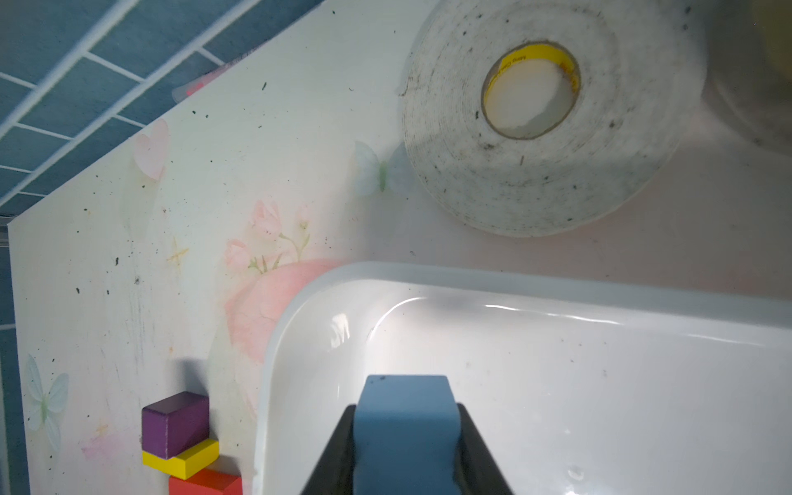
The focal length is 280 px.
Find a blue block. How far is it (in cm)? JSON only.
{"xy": [408, 427], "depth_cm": 7.5}
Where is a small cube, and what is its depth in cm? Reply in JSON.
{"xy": [177, 416], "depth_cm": 19.7}
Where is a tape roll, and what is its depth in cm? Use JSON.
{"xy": [521, 188], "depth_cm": 13.1}
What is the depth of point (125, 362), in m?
0.265
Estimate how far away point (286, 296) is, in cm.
19.4
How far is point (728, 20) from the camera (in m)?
0.104
